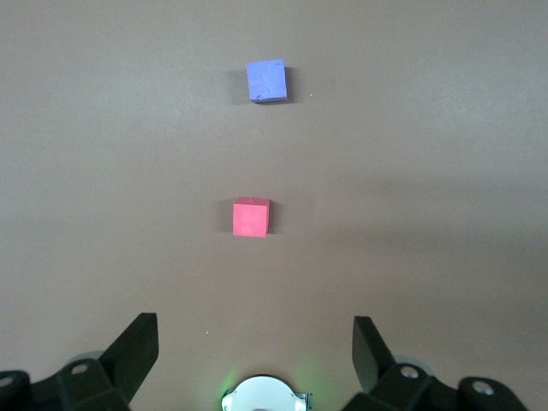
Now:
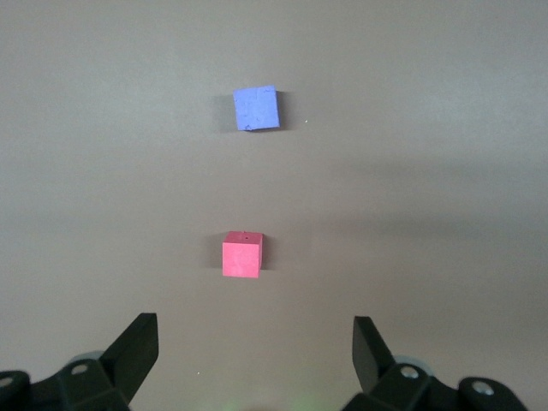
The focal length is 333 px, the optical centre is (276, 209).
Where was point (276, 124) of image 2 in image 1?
[285, 95]
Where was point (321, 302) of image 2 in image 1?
[323, 265]
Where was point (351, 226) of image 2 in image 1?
[351, 193]
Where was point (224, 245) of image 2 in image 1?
[235, 206]
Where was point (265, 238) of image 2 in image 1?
[271, 203]
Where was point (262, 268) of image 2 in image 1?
[269, 231]
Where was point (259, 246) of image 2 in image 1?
[266, 208]
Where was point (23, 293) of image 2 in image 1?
[46, 255]
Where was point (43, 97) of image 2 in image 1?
[70, 70]
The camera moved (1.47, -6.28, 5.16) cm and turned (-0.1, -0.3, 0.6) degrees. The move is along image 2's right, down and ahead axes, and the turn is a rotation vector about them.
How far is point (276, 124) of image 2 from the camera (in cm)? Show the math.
Match in image 1: (285, 95)
Lens distortion: small
Corrected for the turn = (285, 95) rotated by (0.1, 0.3, -0.6) degrees = (286, 94)
Disparity in y = 94 - 124 = -30 px
Pixels from centre = 94 - 209 = -115 px
Depth = (focal length · move down - pixels from centre · move ahead) / disparity = (333 · (-6.28) - (-115) · 5.16) / (-30) = (-2091.24 - (-593.4)) / (-30) = -1497.84 / (-30) = 49.9 cm
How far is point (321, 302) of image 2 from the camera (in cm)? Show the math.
Match in image 1: (323, 265)
Lens distortion: small
Corrected for the turn = (323, 265) rotated by (0.1, 0.3, -0.6) degrees = (325, 264)
Disparity in y = 264 - 302 = -38 px
Pixels from centre = 264 - 209 = 55 px
Depth = (focal length · move down - pixels from centre · move ahead) / disparity = (333 · (-6.28) - 55 · 5.16) / (-38) = (-2091.24 - 283.8) / (-38) = -2375.04 / (-38) = 62.5 cm
